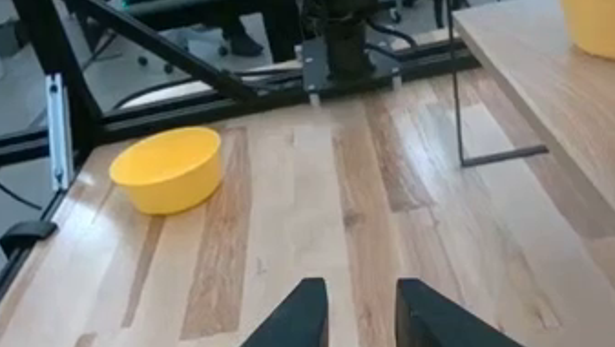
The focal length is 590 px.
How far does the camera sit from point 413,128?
656 mm

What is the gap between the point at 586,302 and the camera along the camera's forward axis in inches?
15.48

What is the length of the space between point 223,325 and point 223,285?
0.157 feet

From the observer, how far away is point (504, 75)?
374 mm

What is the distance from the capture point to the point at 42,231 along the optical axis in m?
0.62

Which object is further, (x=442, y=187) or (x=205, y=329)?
(x=442, y=187)

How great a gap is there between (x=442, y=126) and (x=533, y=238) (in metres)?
0.21

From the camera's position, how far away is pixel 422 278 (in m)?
0.45

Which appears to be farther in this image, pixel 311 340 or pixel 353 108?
pixel 353 108

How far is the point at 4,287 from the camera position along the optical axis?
548mm

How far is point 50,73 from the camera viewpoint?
0.76m

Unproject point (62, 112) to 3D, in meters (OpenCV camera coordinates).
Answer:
(-0.307, -0.076, 0.743)

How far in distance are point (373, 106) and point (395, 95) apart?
3.5cm

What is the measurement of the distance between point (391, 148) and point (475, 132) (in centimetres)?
8.9

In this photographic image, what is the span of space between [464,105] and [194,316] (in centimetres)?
39.6

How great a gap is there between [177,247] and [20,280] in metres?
0.15

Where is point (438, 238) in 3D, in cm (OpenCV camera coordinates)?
(10.8, 5.3, 48.4)

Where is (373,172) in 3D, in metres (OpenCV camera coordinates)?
(0.066, 0.000, 0.596)

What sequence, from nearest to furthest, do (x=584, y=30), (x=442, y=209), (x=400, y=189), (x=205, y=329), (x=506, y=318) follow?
1. (x=584, y=30)
2. (x=506, y=318)
3. (x=205, y=329)
4. (x=442, y=209)
5. (x=400, y=189)

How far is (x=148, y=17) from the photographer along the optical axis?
1244 mm

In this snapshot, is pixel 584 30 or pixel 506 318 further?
pixel 506 318

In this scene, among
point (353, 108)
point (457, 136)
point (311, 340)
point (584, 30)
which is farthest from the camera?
point (353, 108)

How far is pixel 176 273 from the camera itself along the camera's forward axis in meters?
0.52
